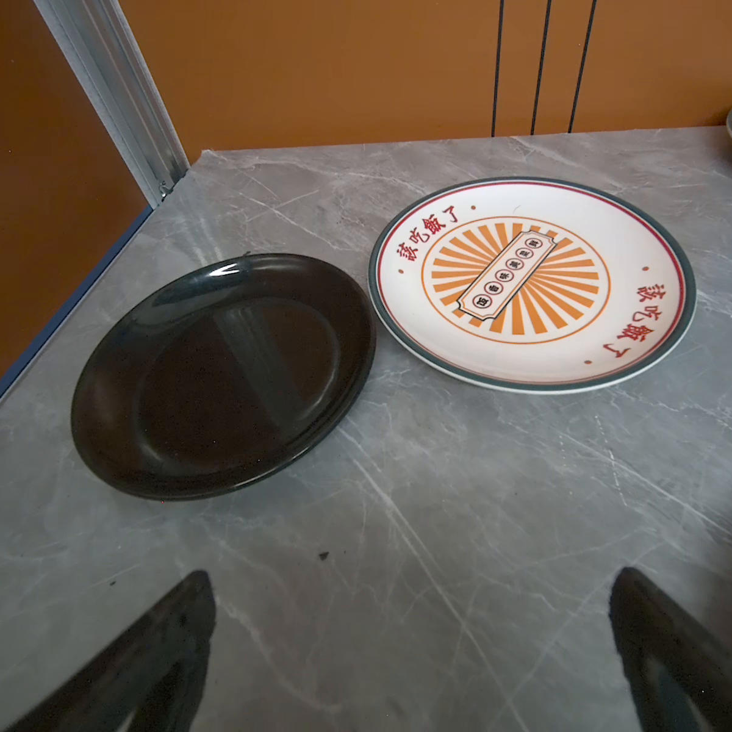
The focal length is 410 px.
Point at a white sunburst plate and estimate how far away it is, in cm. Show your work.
Position in the image: (532, 285)
Endpoints: (369, 271), (694, 298)
Size in the image = sqrt((694 - 369)^2 + (298 - 271)^2) = 326 px
Physical size ≈ 17.4 cm
Distance from the camera = focal length * physical size / size in the image = 410 * 17.4 / 326 = 21.9 cm
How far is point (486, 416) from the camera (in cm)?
19.7
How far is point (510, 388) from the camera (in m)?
0.182
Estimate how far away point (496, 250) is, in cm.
26.7
